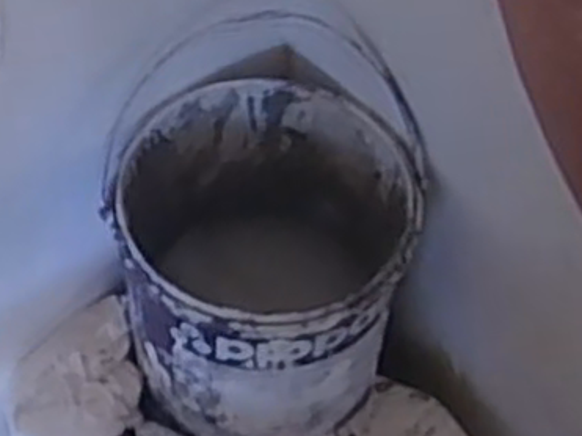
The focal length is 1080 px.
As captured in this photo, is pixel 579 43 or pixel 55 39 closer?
pixel 579 43

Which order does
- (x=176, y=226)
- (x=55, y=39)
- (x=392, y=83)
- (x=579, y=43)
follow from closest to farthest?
(x=579, y=43)
(x=55, y=39)
(x=392, y=83)
(x=176, y=226)

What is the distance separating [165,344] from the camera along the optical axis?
0.653m

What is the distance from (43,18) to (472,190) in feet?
0.871

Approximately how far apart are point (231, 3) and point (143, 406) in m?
0.279

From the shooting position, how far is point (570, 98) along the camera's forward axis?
30.0 centimetres

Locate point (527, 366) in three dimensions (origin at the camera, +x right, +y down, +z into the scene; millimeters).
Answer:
(157, 99, 717)

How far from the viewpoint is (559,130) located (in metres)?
0.317

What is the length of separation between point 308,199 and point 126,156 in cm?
15.7

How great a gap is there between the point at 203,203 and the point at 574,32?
487mm

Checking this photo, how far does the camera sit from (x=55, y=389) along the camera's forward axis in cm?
72.6

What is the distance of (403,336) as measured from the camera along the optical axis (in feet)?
2.636

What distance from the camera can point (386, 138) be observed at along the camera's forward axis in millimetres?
668

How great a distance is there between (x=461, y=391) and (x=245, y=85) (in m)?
0.282

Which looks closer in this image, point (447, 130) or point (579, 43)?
point (579, 43)

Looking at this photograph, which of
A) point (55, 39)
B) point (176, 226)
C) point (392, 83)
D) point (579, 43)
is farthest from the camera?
point (176, 226)

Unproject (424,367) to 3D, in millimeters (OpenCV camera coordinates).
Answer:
(99, 112, 804)

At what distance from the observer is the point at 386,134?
2.190 ft

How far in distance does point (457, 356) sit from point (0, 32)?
398 millimetres

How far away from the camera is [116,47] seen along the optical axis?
0.615 meters

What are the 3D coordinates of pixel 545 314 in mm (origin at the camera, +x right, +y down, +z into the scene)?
(156, 59, 663)

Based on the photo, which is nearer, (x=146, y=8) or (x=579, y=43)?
(x=579, y=43)

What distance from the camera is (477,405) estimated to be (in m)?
0.788
